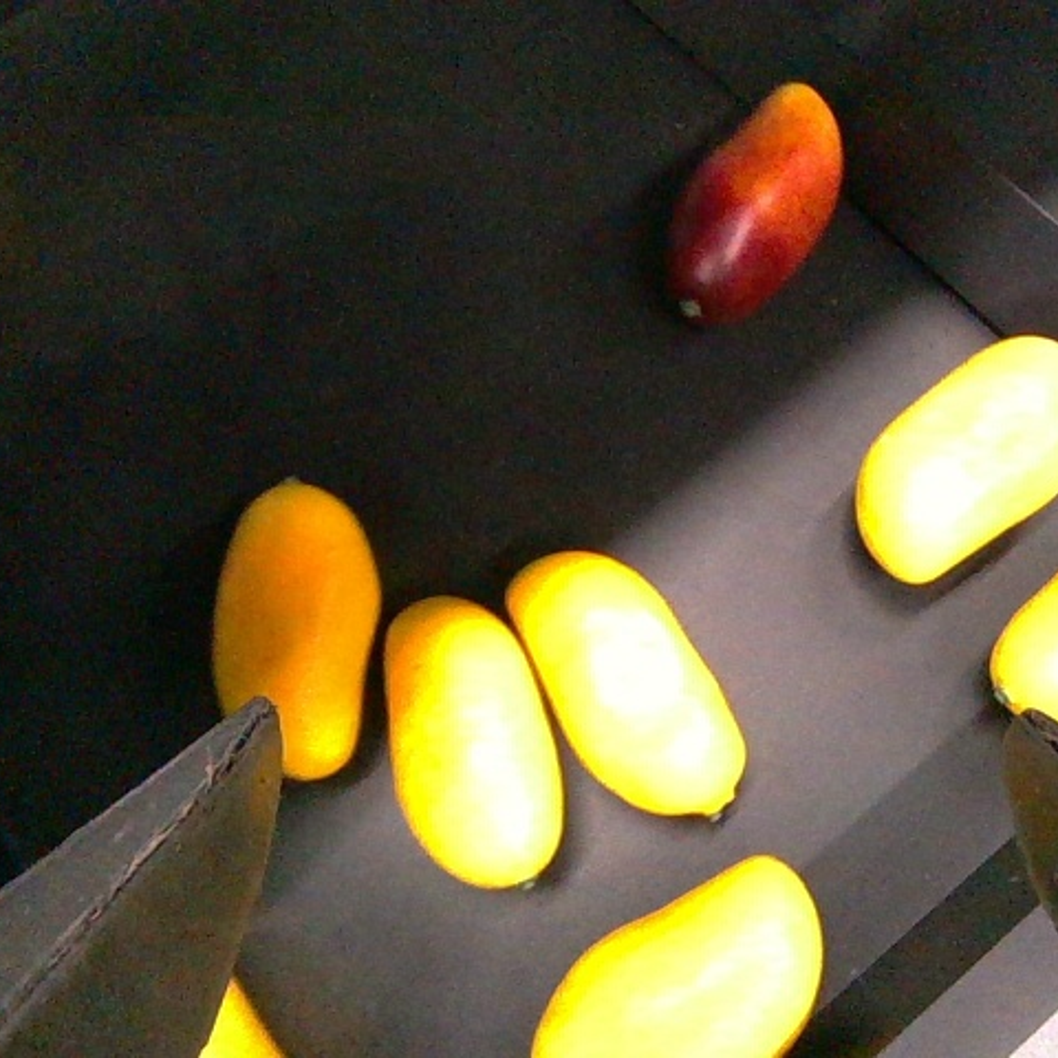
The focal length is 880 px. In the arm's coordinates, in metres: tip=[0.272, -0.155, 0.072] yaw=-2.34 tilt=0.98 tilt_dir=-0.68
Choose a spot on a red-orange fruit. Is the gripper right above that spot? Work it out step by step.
Red-orange fruit: at (757, 199)
Spot straight below the gripper: (669, 890)
Gap right in the picture ≈ 0.047 m
Gap up in the picture ≈ 0.271 m
Picture right, in the arm's axes = (cos(yaw), sin(yaw)) = (cos(-2.34), sin(-2.34)) = (-0.696, -0.718)
Picture up, in the arm's axes = (-sin(yaw), cos(yaw)) = (0.718, -0.696)
Move = gap right × picture right + gap up × picture up = 0.047 × (-0.696, -0.718) + 0.271 × (0.718, -0.696) = (0.162, -0.222) m
Goal = tip + move = (0.272, -0.155) + (0.162, -0.222) = (0.434, -0.377) m
Distance to move = √(0.162² + (-0.222)²) = 0.275 m
Lined up (within 0.02 m)? 0.275 ≥ 0.02, so no
